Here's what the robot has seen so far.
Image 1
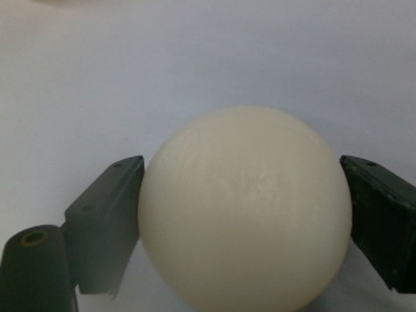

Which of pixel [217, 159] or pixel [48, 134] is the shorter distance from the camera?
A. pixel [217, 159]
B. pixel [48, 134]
A
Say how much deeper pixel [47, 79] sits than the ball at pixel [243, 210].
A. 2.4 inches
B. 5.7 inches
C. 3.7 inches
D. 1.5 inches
C
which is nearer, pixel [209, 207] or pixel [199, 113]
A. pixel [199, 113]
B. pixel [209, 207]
B
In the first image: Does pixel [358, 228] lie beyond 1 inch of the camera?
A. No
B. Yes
B
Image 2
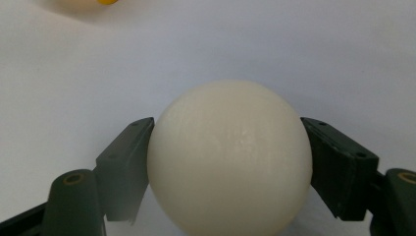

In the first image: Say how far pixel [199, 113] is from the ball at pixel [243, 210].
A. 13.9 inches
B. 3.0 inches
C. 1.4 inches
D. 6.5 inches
B
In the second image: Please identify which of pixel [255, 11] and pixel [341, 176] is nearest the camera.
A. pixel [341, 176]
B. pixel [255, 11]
A
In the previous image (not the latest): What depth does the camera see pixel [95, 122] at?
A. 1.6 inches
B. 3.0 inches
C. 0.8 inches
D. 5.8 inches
D
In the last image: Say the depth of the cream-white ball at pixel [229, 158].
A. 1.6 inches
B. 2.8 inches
B
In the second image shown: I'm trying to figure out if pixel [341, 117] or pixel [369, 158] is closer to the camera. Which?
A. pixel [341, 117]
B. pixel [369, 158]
B
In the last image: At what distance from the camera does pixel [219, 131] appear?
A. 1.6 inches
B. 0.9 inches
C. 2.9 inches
C
